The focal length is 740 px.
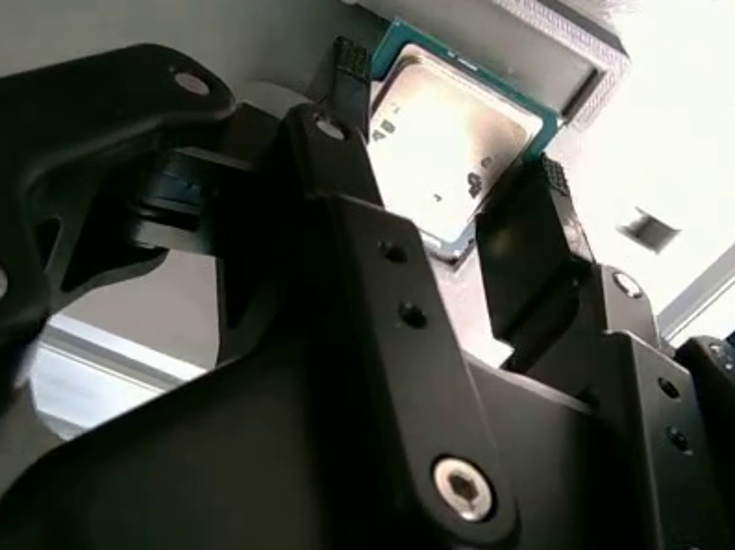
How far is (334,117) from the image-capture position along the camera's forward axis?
0.122 meters

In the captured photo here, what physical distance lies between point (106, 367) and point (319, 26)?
0.425ft

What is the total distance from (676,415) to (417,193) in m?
0.074

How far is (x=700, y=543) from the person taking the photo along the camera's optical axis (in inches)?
3.09

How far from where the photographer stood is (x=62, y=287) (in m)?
0.101

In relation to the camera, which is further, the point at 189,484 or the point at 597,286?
the point at 597,286

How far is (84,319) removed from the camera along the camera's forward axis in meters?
0.205

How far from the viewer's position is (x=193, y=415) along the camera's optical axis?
70 millimetres

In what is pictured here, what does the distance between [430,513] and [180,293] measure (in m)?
0.145

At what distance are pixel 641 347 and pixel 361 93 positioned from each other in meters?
0.066

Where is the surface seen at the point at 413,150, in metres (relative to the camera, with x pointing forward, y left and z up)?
(0.148, -0.009, 0.025)

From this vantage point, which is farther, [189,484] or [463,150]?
[463,150]

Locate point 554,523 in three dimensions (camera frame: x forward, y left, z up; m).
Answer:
(0.080, -0.021, -0.028)

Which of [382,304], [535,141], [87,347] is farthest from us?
[87,347]

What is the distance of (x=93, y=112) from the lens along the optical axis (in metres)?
0.095

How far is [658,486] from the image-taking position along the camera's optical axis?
0.271 ft

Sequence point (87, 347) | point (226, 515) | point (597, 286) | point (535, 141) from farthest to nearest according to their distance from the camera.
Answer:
point (87, 347), point (535, 141), point (597, 286), point (226, 515)

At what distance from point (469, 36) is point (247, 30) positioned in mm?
46

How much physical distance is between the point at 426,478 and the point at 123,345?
0.172 meters

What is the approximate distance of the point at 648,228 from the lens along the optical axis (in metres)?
0.187

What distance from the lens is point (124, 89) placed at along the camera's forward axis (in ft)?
0.334

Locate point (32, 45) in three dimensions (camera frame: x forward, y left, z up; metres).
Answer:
(0.159, 0.071, 0.048)

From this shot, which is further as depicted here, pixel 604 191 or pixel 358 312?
pixel 604 191
